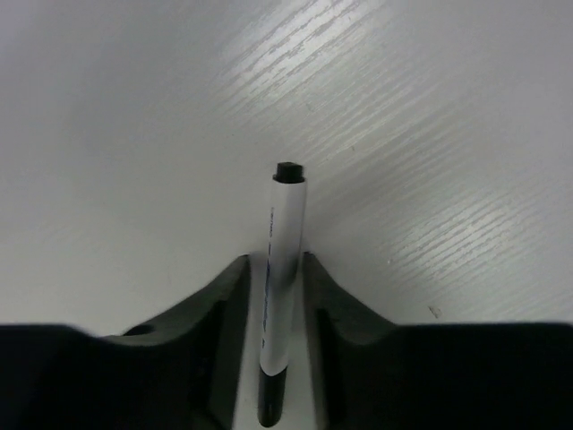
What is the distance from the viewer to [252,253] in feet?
0.501

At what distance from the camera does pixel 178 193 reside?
0.151 m

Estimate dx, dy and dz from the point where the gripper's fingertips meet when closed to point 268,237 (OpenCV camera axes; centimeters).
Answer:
(-0.3, -1.1, 0.1)

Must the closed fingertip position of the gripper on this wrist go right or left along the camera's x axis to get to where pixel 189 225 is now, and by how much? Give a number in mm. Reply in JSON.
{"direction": "left", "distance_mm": 38}

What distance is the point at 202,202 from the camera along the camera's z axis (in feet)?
0.492

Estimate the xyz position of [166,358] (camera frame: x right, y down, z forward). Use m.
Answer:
(-0.018, 0.020, 0.051)

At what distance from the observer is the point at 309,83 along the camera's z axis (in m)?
0.131

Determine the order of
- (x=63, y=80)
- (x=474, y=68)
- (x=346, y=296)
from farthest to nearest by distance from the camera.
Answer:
(x=63, y=80), (x=474, y=68), (x=346, y=296)

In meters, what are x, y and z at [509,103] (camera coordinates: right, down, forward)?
(0.078, -0.040, 0.124)

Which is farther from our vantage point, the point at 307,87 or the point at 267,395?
the point at 267,395

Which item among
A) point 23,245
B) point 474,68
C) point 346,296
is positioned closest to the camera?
point 346,296

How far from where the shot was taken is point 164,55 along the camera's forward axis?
13.6 centimetres

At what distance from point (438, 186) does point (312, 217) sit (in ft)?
0.163

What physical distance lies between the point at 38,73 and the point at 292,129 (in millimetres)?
109

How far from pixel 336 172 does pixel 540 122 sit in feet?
0.242

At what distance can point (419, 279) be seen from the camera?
0.476ft

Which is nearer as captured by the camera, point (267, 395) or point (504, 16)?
point (504, 16)

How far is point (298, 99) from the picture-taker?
13.4 cm

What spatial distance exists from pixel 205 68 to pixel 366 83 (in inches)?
2.42

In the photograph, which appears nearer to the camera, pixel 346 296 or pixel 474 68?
pixel 346 296

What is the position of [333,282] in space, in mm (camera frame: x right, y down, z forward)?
(14, 20, 110)

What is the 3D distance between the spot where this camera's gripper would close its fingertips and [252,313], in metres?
0.028

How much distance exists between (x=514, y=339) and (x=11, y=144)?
0.195m

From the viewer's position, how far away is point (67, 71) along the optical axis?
14.3cm

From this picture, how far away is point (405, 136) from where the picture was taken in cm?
13.1

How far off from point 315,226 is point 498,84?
8.3 centimetres

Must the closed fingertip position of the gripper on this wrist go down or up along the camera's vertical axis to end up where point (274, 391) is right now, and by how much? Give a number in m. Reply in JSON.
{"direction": "down", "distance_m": 0.058}
